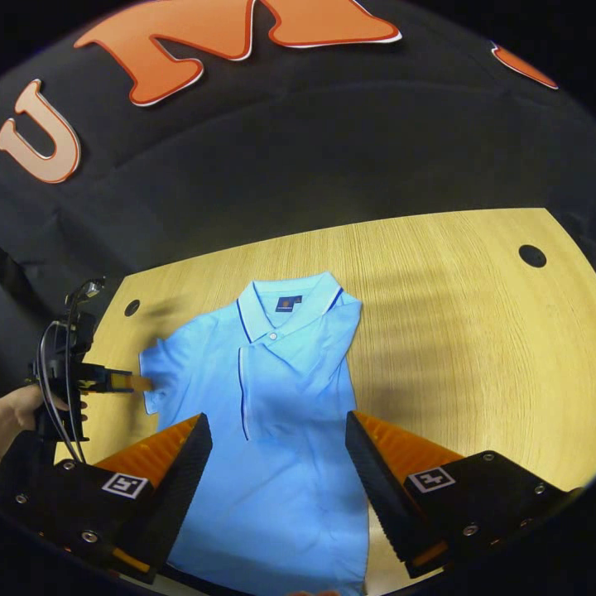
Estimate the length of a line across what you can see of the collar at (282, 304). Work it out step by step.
Real size ≈ 16.7 cm
Edge pixels: (240, 314), (341, 291)
Size in the image = √((341 - 240)² + (314 - 291)²) = 104 px
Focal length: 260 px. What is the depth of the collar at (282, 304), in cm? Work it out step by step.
Depth = focal length × real size / size in the image = 260 × 16.7 / 104 = 41.8 cm
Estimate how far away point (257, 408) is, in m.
0.317
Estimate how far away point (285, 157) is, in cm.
33.1
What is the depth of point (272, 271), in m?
0.486
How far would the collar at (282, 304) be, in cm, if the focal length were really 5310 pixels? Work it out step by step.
Depth = focal length × real size / size in the image = 5310 × 16.7 / 104 = 852.7 cm
